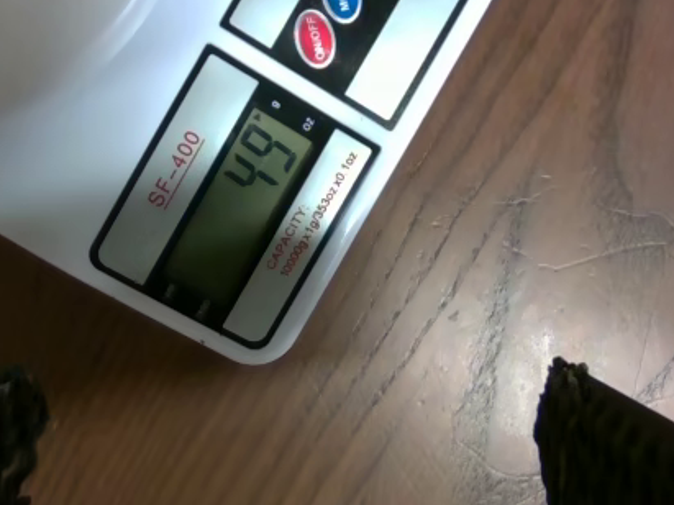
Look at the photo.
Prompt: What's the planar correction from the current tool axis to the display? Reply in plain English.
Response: Move 18 mm left and 2 mm up.

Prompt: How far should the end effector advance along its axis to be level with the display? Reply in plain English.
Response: 61 mm along the approach axis.

